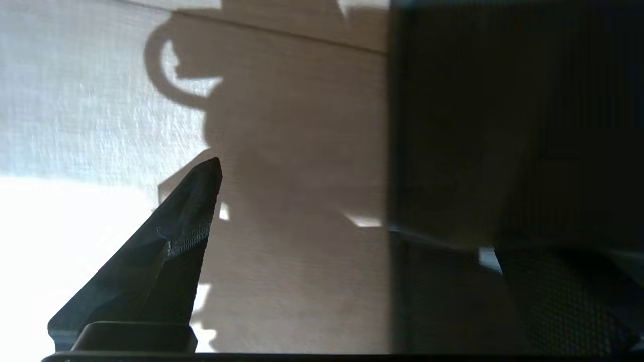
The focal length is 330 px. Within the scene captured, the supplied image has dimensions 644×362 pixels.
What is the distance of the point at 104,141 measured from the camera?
0.120 metres

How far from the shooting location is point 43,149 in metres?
0.118

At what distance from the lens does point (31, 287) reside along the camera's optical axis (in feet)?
0.423

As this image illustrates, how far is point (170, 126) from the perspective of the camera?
122mm

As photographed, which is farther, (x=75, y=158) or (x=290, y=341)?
(x=290, y=341)

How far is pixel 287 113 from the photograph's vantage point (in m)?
0.130

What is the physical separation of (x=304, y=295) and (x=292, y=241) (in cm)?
2.7

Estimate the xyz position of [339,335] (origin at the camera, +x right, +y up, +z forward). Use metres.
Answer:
(0.008, -0.074, 0.155)

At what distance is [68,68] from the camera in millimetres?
113

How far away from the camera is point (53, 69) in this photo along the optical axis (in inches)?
4.41

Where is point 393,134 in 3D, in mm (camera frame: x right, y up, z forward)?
(29, 20, 136)

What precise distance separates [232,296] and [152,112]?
8.2cm

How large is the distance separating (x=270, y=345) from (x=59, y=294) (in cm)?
9.1

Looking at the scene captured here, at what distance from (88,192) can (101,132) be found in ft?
0.079

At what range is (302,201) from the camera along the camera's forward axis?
137 mm

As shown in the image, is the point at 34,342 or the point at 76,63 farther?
the point at 34,342

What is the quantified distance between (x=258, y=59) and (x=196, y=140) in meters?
0.039

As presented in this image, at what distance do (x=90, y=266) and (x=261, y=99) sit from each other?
0.097 metres

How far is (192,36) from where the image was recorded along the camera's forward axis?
0.115 meters

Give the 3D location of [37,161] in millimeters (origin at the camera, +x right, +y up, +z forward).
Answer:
(-106, 7, 118)
